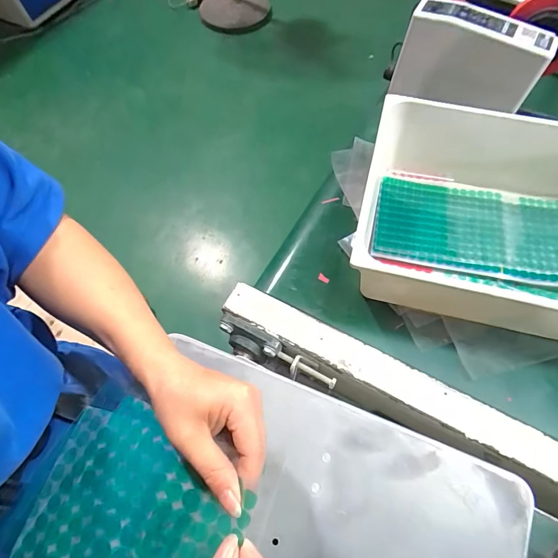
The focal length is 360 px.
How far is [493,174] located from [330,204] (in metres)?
0.253

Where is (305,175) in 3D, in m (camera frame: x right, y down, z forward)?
(0.128, -0.458, 1.627)

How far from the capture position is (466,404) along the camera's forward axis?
410mm

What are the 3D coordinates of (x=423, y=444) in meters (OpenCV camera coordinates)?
(0.123, 0.140, 0.285)

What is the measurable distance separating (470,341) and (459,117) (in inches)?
12.14

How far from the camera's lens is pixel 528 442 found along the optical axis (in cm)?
38.6

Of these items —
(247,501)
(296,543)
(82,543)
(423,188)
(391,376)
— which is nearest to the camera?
(247,501)

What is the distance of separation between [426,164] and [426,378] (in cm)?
33.1

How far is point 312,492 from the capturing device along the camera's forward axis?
0.273 m

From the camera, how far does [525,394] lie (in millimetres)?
410

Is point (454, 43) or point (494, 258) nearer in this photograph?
point (494, 258)

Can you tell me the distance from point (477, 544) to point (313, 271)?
0.353m

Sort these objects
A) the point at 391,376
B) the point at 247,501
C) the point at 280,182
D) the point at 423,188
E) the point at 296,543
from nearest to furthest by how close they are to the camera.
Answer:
the point at 247,501 → the point at 296,543 → the point at 391,376 → the point at 423,188 → the point at 280,182

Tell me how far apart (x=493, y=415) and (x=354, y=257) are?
10.12 inches

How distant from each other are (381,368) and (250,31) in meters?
2.125

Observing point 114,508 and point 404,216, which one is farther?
point 404,216

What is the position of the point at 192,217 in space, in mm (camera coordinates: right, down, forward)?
(-449, -321, 1951)

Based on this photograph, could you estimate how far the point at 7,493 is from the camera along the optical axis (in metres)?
0.279

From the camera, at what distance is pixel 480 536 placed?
0.811 ft

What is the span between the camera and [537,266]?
0.479 m

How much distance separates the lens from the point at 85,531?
232mm

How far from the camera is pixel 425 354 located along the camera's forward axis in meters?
0.446
